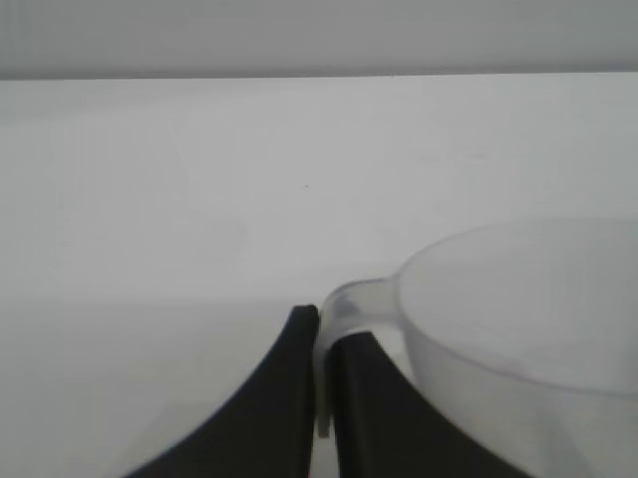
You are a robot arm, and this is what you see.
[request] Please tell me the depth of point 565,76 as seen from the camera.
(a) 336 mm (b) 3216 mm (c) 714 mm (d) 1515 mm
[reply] a
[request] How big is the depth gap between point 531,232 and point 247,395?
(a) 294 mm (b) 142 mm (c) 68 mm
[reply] b
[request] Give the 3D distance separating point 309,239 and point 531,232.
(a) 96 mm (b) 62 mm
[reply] a
